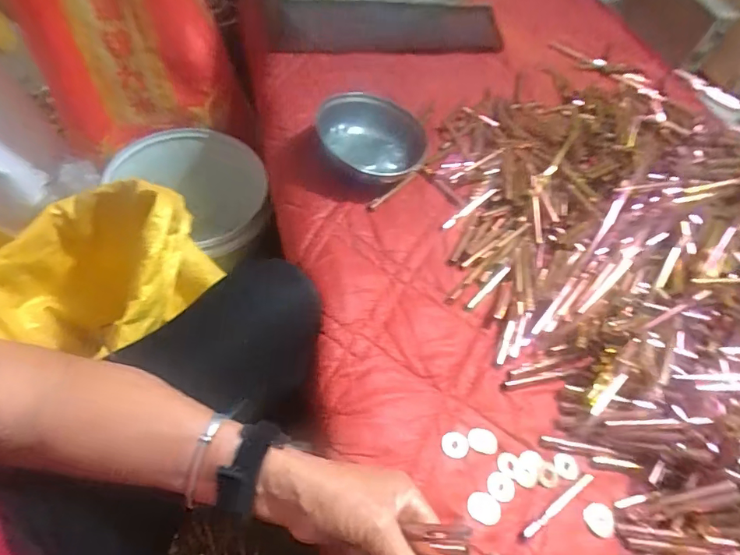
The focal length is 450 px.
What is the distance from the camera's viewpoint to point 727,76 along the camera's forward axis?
865 mm

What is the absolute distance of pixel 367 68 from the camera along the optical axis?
2.522 ft

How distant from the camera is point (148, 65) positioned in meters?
0.754

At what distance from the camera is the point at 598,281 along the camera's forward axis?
1.689 feet

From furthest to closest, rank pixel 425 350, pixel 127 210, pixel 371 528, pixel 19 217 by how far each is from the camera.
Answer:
pixel 19 217, pixel 127 210, pixel 425 350, pixel 371 528

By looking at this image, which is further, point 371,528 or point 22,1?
point 22,1

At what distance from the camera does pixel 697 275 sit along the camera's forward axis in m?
0.488

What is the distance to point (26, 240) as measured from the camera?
1.860 feet

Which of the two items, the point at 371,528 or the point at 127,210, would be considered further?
the point at 127,210

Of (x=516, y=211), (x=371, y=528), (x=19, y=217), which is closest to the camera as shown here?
(x=371, y=528)

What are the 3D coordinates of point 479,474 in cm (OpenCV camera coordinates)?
(9.9, 17.7, 41.0)

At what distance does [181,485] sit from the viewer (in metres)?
0.330

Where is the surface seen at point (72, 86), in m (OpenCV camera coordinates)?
(-0.502, -0.323, 0.768)

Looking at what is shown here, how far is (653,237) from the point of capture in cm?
56.5

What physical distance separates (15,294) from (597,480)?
2.332 feet

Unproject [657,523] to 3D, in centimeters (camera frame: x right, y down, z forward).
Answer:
(25.2, 21.5, 39.8)

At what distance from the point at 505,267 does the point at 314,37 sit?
25.04 inches

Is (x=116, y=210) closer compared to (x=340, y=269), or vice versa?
(x=340, y=269)

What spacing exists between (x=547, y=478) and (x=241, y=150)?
785 mm

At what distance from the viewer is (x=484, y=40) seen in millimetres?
830

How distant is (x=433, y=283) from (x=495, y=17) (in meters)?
0.574

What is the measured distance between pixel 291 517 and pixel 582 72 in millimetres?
830

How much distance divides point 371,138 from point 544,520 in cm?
49.0
